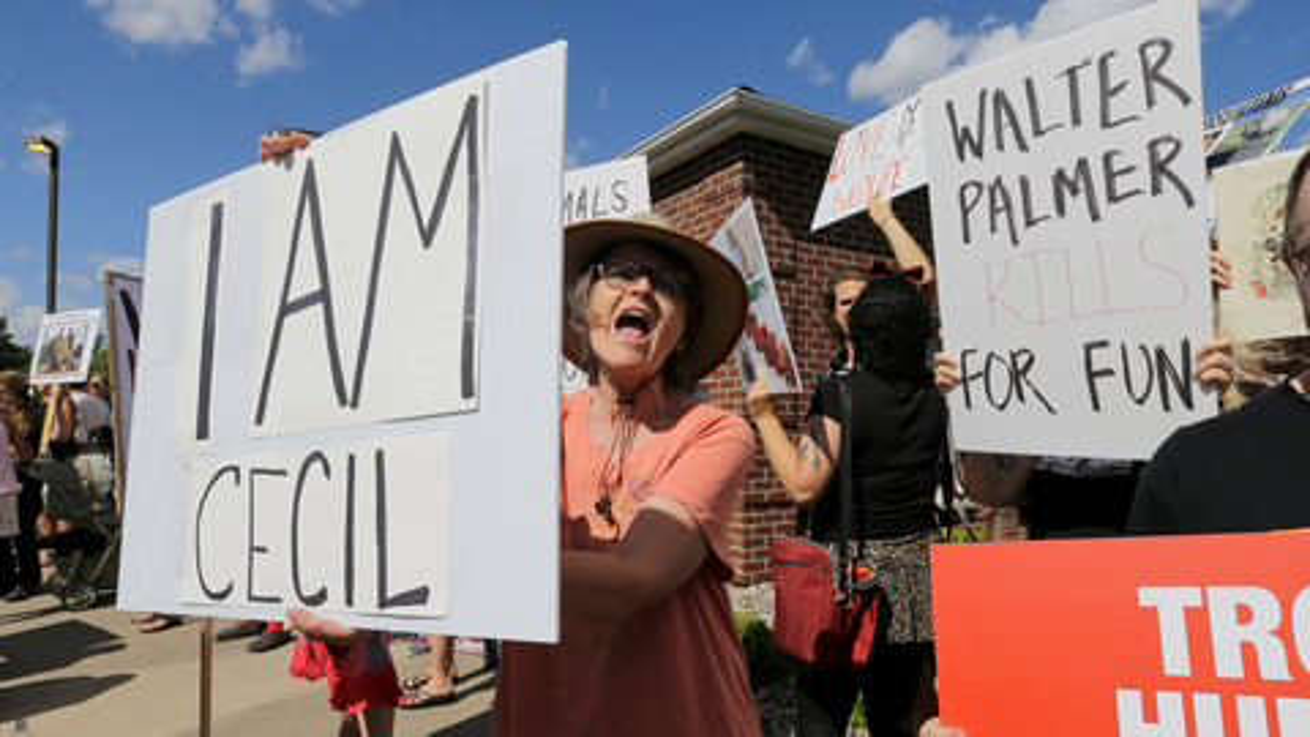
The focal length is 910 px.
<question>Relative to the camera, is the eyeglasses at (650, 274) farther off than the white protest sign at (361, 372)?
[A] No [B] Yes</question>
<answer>[B]</answer>
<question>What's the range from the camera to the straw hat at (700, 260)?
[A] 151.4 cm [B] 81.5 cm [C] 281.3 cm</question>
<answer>[A]</answer>
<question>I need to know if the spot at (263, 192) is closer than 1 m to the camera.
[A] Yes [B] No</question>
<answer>[B]</answer>
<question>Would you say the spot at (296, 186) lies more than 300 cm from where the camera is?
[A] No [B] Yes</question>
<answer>[A]</answer>
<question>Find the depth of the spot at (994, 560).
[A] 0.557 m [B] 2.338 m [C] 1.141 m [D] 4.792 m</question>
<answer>[C]</answer>
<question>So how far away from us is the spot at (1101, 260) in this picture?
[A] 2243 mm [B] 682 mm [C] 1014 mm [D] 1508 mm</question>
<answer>[D]</answer>
